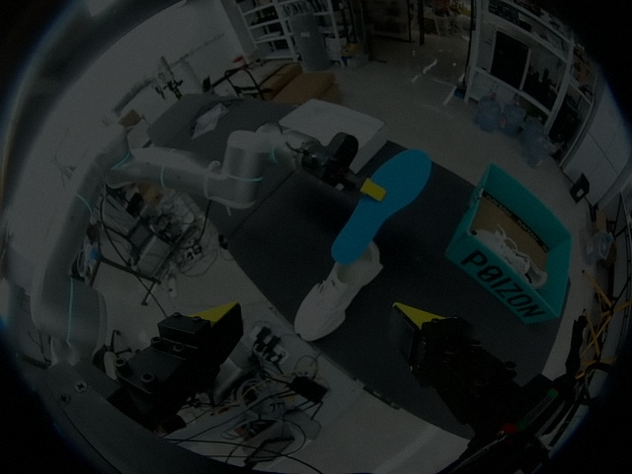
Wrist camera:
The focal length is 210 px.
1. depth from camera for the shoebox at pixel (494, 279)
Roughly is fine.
The shoebox at pixel (494, 279) lies at roughly 385 millimetres from the camera.
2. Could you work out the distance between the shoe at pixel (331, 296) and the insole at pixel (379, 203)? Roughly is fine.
A straight line from the shoe at pixel (331, 296) to the insole at pixel (379, 203) would be 215 millimetres long.
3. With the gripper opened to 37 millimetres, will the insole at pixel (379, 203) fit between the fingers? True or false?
false
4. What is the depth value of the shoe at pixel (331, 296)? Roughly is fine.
The camera sees the shoe at pixel (331, 296) at a depth of 428 millimetres.
